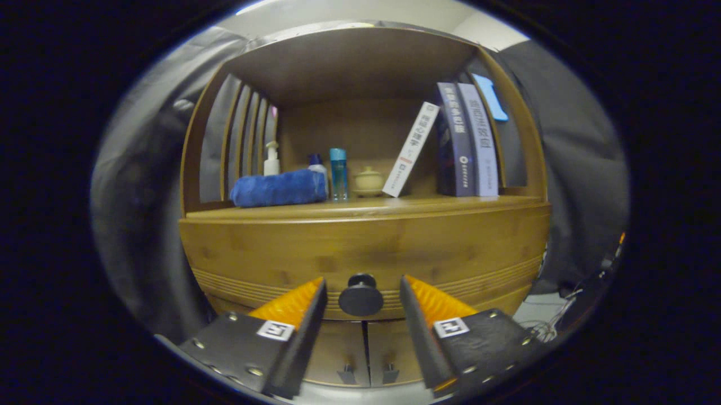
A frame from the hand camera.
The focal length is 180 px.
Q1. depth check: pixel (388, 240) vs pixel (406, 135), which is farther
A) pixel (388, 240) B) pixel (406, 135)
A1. B

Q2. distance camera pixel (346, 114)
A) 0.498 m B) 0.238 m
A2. A

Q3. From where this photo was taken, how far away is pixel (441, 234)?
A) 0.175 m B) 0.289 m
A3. A

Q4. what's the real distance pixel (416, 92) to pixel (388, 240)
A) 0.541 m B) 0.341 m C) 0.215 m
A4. A

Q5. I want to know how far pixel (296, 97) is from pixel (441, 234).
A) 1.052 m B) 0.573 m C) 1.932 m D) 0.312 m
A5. B

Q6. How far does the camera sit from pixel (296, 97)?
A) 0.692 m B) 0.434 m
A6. B

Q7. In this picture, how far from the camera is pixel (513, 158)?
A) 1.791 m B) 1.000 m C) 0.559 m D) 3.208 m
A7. C

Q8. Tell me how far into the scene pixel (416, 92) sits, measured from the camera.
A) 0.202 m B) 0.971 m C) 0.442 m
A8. C

